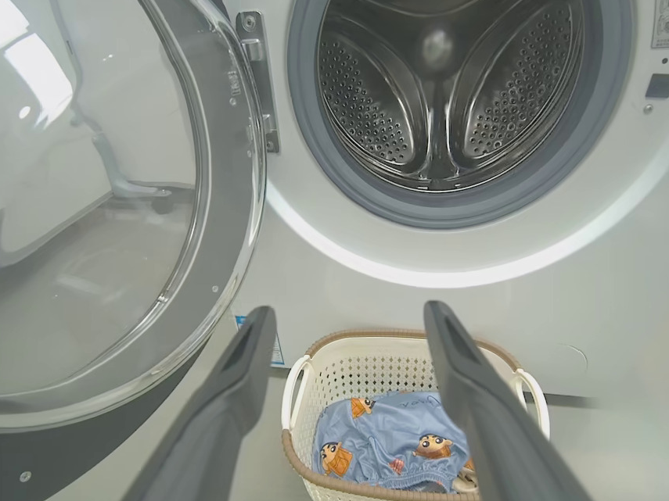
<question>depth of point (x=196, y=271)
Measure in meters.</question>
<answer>Point (x=196, y=271) has a depth from the camera of 0.312 meters.</answer>
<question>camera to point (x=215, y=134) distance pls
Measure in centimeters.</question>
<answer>Measured from the camera, point (x=215, y=134) is 29.0 centimeters away.</answer>
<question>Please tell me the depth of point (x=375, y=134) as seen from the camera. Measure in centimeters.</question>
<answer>In this image, the depth of point (x=375, y=134) is roughly 44.4 centimeters.</answer>
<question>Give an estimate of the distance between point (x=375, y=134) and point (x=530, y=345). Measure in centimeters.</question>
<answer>Between point (x=375, y=134) and point (x=530, y=345), the distance is 34.7 centimeters.</answer>
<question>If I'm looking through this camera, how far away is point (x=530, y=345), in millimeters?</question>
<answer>Seen from the camera, point (x=530, y=345) lies at a depth of 517 millimeters.</answer>
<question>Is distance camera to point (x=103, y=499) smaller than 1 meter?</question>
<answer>Yep.</answer>
